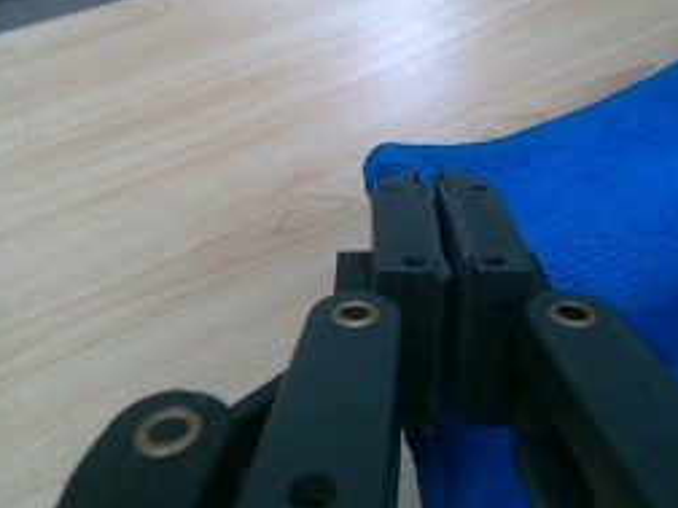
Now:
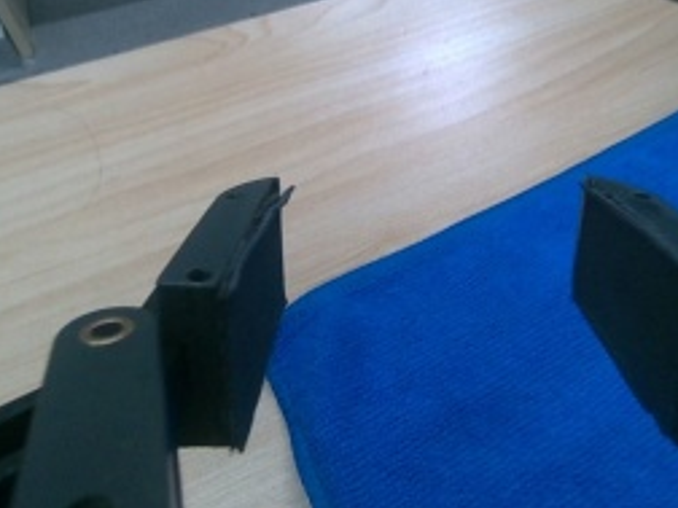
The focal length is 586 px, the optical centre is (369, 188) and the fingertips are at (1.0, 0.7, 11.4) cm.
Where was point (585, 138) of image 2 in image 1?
[486, 86]
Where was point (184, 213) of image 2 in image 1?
[110, 164]
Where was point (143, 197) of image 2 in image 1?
[71, 152]
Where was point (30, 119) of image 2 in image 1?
out of view
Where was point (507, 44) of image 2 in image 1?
[420, 3]
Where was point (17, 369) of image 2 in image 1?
out of view
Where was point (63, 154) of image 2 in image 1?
out of view
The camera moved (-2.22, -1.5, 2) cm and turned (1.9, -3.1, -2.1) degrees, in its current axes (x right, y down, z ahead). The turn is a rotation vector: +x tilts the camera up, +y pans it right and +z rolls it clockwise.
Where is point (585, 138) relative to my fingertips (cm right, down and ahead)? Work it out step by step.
In image 1: (486, 86)
Lens distortion: small
Without the rotation = (486, 86) rotated by (-1.9, 3.1, 2.1) degrees = (522, 110)
Parallax in x = 522 − 585 = -63 px
Pixels from centre = 522 − 369 = 153 px
Depth = (focal length × move right − pixels from centre × move ahead) ÷ parallax = (586 × (-2.22) − 153 × 2) ÷ (-63) = (-1300.92 − 306) ÷ (-63) = -1606.92 ÷ (-63) = 25.5 cm
Right of the camera = (x − centre x) × depth ÷ focal length = (585 − 369) × 25.5 ÷ 586 = 9.4 cm
Down from the camera = (y − centre y) × depth ÷ focal length = (138 − 188) × 25.5 ÷ 586 = -2.2 cm
Offset = (right, down, depth) − fingertips = (9.4, -2.2, 25.5) − (1.0, 0.7, 11.4) = (8.4, -2.9, 14.1) cm
Between the fingers? no
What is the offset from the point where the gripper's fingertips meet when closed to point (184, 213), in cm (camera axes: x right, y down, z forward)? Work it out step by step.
In image 1: (110, 164)
Lens distortion: small
Without the rotation = (110, 164) rotated by (-1.9, 3.1, 2.1) degrees = (148, 175)
Parallax in y = 175 − 213 = -38 px
Pixels from centre = 175 − 188 = -13 px
Depth = (focal length × move down − pixels from centre × move ahead) ÷ parallax = (586 × (-1.5) − (-13) × 2) ÷ (-38) = (-879 − (-26)) ÷ (-38) = -853 ÷ (-38) = 22.4 cm
Right of the camera = (x − centre x) × depth ÷ focal length = (184 − 369) × 22.4 ÷ 586 = -7.1 cm
Down from the camera = (y − centre y) × depth ÷ focal length = (213 − 188) × 22.4 ÷ 586 = 1.0 cm
Offset = (right, down, depth) − fingertips = (-7.1, 1.0, 22.4) − (1.0, 0.7, 11.4) = (-8.1, 0.3, 11.0) cm
Between the fingers? no
